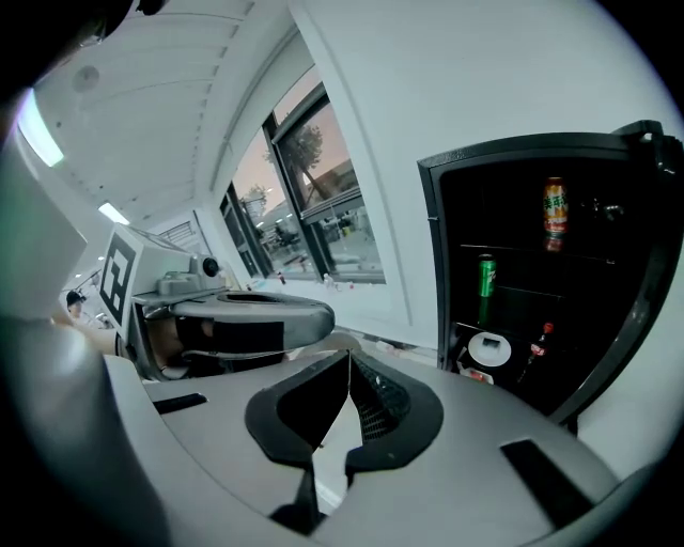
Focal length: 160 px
**Question:** At what distance from the camera does the green can at x=487, y=276 appear? Measure in centimeters. A rough figure will do.
**Answer:** 35 cm

**Question:** Which lies at the greater depth: the spot at x=361, y=122 or the spot at x=213, y=234?
**Answer:** The spot at x=213, y=234

**Question:** Is the camera more than 80 cm away from the white round dish at x=490, y=349? Write 1 for yes and 0 for no.
**Answer:** 0

**Question:** Distance between the white round dish at x=490, y=349 and the green can at x=487, y=276 please
Measure in centimeters. A rough figure will do.
**Answer:** 27 cm

**Question:** Distance between the spot at x=452, y=348 and the spot at x=346, y=318 please
Measure in centimeters. A rough figure will do.
**Answer:** 96 cm

**Question:** How much further from the camera does the spot at x=346, y=318 appear to be than the spot at x=452, y=348? Measure in centimeters. A rough figure will do.
**Answer:** 89 cm

**Question:** how far away is the spot at x=207, y=317 from the camera in this shot
Measure in centimeters. A rough figure will do.
**Answer:** 7 cm

**Question:** Is the spot at x=279, y=271 more than 100 cm from where the picture was taken? Write 1 for yes and 0 for no.
**Answer:** 1

